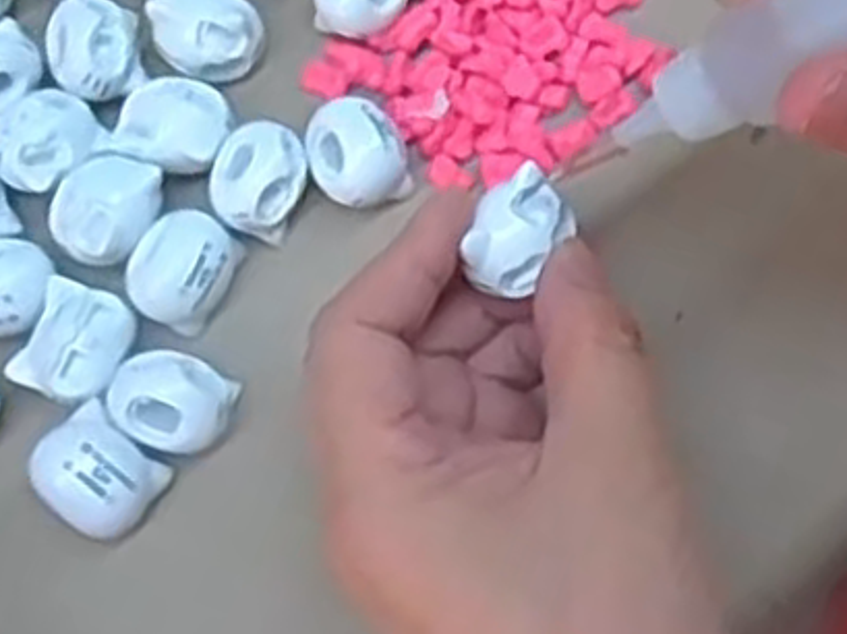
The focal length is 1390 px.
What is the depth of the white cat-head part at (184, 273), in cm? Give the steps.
Edges: (215, 218), (148, 322)
Real size ≈ 2.8 cm
Apparent size = √((215 - 148)² + (322 - 218)²) = 124 px
Depth = focal length × real size / apparent size = 1390 × 2.8 / 124 = 31.4 cm
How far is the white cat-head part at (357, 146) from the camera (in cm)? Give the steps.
Edges: (356, 96), (356, 211)
Real size ≈ 2.7 cm
Apparent size = 211 - 96 = 115 px
Depth = focal length × real size / apparent size = 1390 × 2.7 / 115 = 32.6 cm
